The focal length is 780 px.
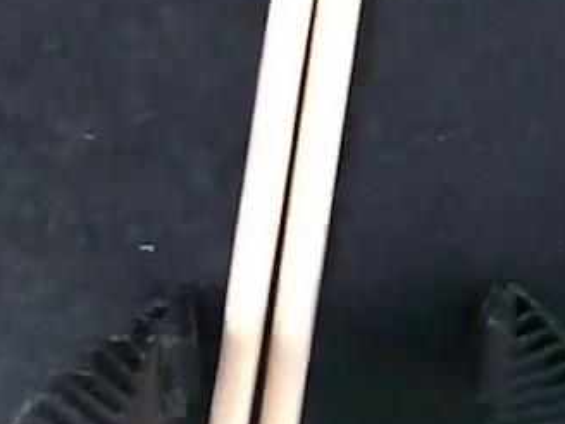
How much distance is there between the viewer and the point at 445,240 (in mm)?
125

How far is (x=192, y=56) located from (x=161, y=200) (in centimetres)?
2.3

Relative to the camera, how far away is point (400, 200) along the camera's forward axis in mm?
124

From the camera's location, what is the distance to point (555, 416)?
0.098m

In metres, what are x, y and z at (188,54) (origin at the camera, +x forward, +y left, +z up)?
(0.120, 0.014, 0.024)

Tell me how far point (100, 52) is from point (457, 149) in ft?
0.187

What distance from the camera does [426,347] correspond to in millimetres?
128

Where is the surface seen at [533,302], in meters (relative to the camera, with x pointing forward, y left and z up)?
(0.115, -0.036, -0.013)

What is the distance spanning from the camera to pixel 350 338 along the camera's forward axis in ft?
0.418

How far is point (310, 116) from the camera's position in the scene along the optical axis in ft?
0.389

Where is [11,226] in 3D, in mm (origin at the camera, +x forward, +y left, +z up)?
(124, 43, -2)

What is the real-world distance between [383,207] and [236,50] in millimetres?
33

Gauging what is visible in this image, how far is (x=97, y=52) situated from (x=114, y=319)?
4.2 centimetres

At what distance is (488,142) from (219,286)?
48 mm

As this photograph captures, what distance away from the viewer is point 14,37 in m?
0.119

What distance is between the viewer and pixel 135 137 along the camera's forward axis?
122 millimetres

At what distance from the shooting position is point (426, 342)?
128 millimetres
